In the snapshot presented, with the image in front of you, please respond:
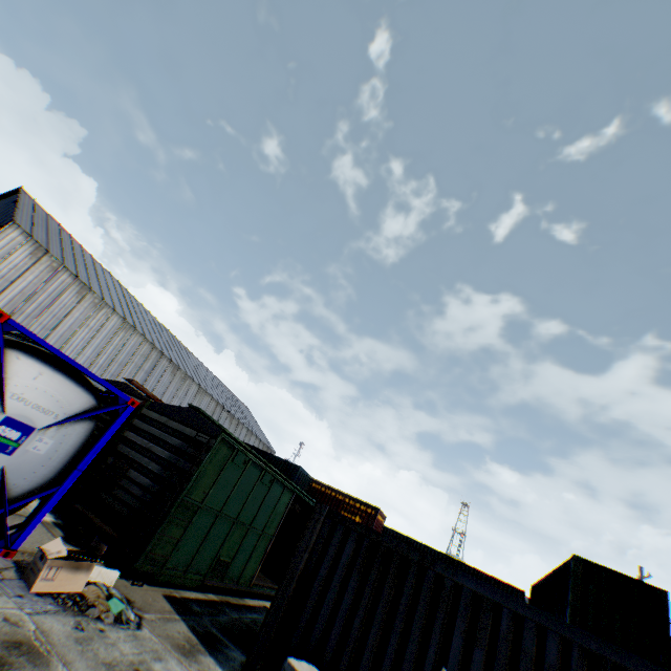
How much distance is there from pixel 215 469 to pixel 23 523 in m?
3.71

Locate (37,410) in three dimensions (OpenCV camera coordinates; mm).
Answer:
(-4984, 1252, 5605)

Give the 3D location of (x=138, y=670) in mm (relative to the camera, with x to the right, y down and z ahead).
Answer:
(-2685, 4575, 4582)

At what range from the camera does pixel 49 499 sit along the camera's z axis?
5.99 meters

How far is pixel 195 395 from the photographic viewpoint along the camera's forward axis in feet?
140

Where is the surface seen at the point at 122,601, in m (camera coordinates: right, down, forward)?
(-3.95, 4.93, 6.22)

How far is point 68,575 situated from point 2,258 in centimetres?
3034

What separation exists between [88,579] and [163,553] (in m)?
1.84

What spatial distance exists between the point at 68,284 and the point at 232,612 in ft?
103

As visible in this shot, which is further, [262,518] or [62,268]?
[62,268]

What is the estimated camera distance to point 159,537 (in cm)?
759

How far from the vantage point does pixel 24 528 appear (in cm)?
575

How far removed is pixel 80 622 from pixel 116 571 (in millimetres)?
1635

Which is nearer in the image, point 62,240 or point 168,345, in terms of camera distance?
point 62,240

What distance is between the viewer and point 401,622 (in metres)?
5.46

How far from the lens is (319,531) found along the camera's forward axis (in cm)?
669

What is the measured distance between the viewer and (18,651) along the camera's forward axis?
3787 millimetres

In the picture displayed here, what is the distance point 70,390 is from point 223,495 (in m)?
4.89

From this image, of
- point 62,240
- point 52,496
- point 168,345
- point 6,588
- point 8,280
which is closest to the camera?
point 6,588

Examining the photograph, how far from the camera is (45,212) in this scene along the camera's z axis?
35.5 metres

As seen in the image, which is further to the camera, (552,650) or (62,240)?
(62,240)

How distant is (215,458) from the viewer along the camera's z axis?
8.69 metres

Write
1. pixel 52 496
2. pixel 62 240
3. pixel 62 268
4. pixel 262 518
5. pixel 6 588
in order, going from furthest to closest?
1. pixel 62 240
2. pixel 62 268
3. pixel 262 518
4. pixel 52 496
5. pixel 6 588
